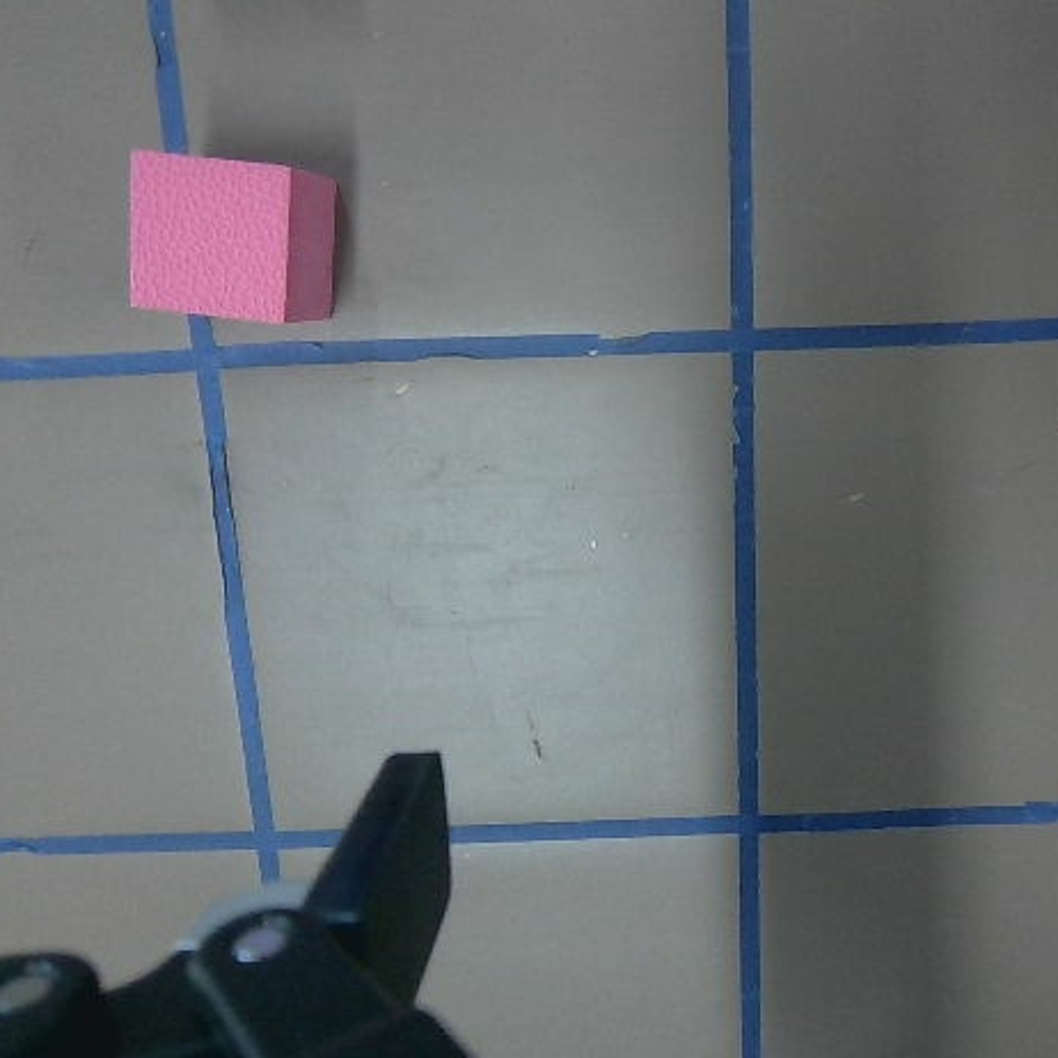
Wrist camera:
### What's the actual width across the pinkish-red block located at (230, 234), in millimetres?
~78 mm.

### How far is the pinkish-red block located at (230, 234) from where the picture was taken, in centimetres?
~41 cm.

